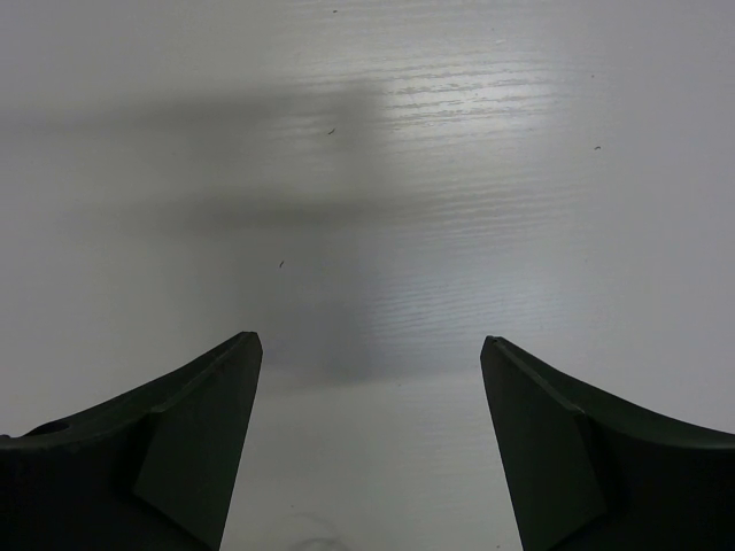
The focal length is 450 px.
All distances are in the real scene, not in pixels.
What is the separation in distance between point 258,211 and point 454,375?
0.439ft

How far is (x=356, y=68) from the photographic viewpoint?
7.67 inches

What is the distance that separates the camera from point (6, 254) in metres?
0.214

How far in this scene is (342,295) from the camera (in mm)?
229

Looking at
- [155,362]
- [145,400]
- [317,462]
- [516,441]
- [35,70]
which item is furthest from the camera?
[317,462]

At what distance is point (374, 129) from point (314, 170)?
33 millimetres

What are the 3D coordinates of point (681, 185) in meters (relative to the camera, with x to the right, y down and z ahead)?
(0.150, -0.047, 0.219)

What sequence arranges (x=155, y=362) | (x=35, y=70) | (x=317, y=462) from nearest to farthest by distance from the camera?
(x=35, y=70) < (x=155, y=362) < (x=317, y=462)

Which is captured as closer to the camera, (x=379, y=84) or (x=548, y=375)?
(x=548, y=375)

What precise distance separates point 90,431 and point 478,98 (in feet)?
0.626

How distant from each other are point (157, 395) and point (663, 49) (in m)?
0.239

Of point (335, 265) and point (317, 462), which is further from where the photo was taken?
point (317, 462)

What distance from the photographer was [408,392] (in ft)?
0.818

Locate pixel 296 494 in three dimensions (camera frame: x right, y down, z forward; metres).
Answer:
(-0.047, 0.128, 0.269)

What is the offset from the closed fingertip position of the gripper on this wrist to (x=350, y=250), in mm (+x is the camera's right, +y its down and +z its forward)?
(-9, -36, 73)

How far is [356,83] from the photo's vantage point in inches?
7.75

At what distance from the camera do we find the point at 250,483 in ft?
0.870

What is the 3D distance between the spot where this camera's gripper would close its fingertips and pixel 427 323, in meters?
0.092

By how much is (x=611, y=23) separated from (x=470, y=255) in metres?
0.118

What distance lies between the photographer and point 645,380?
25.5cm

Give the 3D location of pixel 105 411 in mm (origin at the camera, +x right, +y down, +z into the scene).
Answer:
(-51, 25, 84)

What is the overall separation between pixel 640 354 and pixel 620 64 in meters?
0.150

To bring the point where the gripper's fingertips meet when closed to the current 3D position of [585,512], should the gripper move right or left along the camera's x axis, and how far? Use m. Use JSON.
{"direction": "right", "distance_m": 0.039}

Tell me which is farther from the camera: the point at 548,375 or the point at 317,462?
the point at 317,462

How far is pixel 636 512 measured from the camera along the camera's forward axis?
62 mm

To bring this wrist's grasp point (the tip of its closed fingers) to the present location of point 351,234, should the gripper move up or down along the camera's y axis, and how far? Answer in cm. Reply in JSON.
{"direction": "up", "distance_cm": 4.4}

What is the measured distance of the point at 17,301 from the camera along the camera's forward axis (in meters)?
0.222
